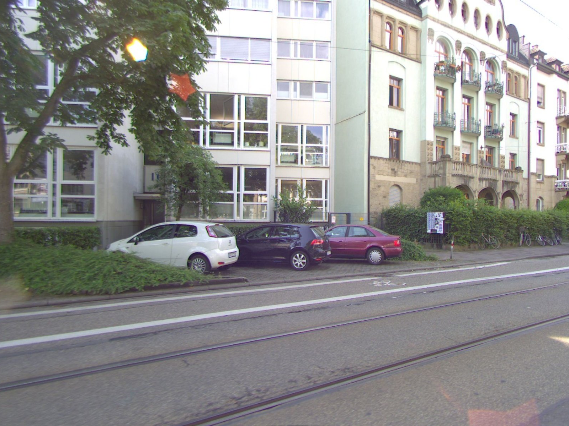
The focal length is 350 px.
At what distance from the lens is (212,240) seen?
31.5 feet

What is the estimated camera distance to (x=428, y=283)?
8.21 meters

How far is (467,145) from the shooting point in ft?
89.3

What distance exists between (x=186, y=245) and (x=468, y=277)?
7.64 metres

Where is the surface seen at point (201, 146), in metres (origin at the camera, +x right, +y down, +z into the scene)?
(-3.77, -2.91, 16.23)

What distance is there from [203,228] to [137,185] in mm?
10735

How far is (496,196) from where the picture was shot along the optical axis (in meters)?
25.9

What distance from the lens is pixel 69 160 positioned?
20.9 m

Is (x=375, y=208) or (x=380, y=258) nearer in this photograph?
(x=380, y=258)

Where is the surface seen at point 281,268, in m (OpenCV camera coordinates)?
(-0.10, 1.67, 10.82)

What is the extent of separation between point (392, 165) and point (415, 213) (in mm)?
5381

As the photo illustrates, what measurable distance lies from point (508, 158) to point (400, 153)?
48.8 ft

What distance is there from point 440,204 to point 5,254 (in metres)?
17.7

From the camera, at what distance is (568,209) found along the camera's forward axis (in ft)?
86.8

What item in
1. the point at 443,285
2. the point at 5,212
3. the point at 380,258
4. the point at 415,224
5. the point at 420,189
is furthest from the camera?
the point at 420,189

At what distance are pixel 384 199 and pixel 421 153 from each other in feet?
15.0

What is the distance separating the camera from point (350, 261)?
12546 millimetres

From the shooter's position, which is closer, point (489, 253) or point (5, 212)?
point (5, 212)

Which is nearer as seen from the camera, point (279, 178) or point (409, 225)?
point (409, 225)

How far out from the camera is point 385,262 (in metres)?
12.3

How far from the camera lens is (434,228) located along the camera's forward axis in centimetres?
1722

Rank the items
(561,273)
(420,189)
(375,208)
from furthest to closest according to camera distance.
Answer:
(420,189) > (375,208) > (561,273)

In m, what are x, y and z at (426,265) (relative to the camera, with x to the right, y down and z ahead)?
(4.91, 1.74, 11.87)
